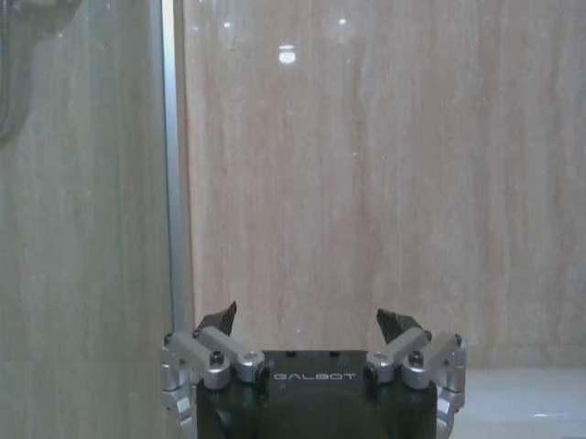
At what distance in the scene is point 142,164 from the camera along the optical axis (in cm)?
51.1

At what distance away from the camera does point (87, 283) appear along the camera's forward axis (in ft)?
1.677

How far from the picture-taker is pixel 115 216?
19.99 inches

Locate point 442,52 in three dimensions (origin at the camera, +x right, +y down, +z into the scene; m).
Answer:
(0.292, -0.259, 0.591)

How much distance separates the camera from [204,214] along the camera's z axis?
615mm

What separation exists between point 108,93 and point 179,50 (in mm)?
135

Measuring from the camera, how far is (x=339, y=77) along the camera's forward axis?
1.964ft

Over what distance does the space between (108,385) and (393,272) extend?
1.764 ft

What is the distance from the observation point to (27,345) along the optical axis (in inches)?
21.26

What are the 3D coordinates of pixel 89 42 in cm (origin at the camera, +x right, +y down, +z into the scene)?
(-35.9, -23.8, 51.2)

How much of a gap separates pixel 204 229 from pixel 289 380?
520mm

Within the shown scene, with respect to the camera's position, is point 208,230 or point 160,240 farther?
point 208,230

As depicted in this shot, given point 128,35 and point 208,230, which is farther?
point 208,230

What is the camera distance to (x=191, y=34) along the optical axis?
60.0 cm

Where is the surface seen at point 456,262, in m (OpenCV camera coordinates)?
(0.327, 0.057, 0.606)

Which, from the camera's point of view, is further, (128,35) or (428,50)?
(428,50)

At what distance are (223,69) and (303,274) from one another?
1.165 ft

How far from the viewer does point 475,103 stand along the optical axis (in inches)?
23.28

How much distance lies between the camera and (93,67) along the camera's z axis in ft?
1.684

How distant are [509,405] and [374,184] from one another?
0.351 metres

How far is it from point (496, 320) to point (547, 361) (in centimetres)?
11.7
